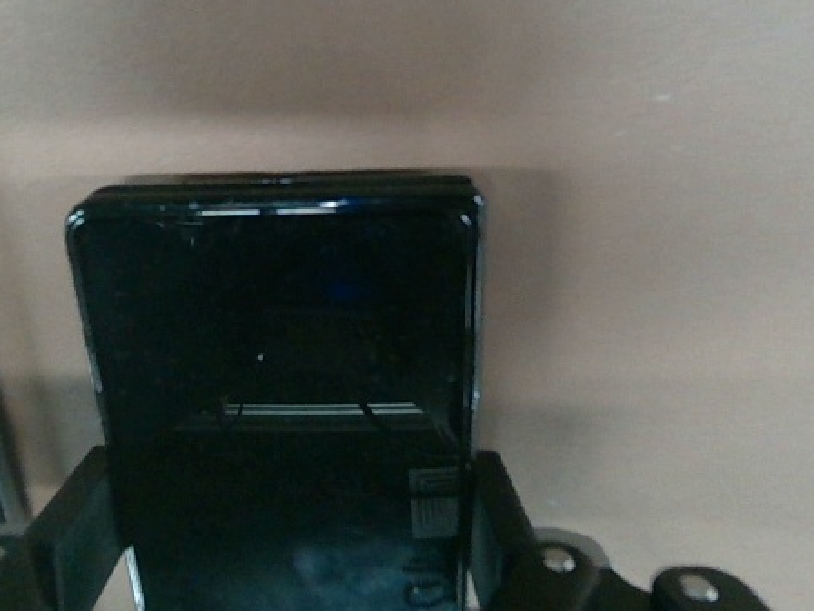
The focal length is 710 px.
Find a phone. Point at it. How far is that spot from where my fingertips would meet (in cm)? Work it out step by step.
Where the fingertips would meet: pixel (301, 477), depth ≈ 16.4 cm
Phone: pixel (280, 322), depth ≈ 12.4 cm
Forward = object depth - fingertip depth = 12.4 - 16.4 = -4.0 cm
Right of the fingertips ≈ -0.1 cm
Down from the fingertips ≈ -4.2 cm
Distance = sqrt(forward^2 + right^2 + down^2) = sqrt((-4.0)^2 + (-0.1)^2 + (-4.2)^2) = 5.8 cm
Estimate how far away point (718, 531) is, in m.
0.15
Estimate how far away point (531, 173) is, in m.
0.13
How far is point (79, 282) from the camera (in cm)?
12.3
